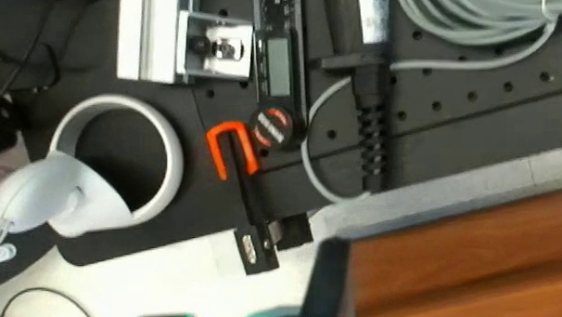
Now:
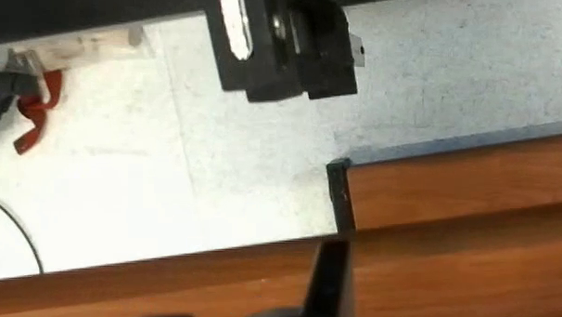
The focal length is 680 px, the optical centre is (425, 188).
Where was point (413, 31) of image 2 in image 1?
hidden
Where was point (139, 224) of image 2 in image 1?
[179, 303]
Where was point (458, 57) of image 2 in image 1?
hidden
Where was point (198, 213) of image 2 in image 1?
[225, 290]
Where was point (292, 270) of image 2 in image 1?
out of view
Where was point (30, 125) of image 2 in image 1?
hidden
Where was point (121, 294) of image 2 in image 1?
out of view
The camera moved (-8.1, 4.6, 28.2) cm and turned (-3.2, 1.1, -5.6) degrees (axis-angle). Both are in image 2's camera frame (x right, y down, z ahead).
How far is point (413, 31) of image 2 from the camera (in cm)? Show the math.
In image 1: hidden, so can't triangulate
Estimated depth ~ 96.1 cm
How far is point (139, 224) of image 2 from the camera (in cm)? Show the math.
In image 1: (179, 303)
Lens distortion: small
Without the rotation = (179, 303) rotated by (3.2, -1.1, 5.6) degrees = (158, 240)
Disparity in x = 158 - 139 = 19 px
Pixels from centre = 158 - 425 = -267 px
Depth = (focal length * move right - pixels from centre * move ahead) / disparity = (680 * (-8.1) - (-267) * 28.2) / 19 = (-5508 - (-7529.4)) / 19 = 2021.4 / 19 = 106.4 cm
